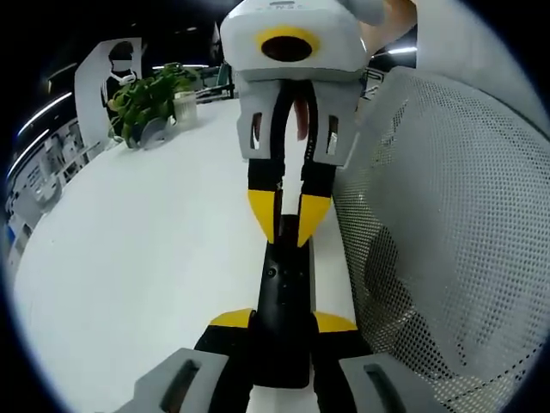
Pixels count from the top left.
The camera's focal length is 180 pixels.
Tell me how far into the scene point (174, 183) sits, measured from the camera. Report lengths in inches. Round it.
approximately 10 in
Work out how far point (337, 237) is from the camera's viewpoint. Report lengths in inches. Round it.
approximately 7 in
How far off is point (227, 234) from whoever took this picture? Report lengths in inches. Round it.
approximately 7 in
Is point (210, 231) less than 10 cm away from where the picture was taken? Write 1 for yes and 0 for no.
0
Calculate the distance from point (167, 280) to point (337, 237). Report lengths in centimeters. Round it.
approximately 18 cm
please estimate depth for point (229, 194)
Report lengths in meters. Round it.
approximately 0.23 m
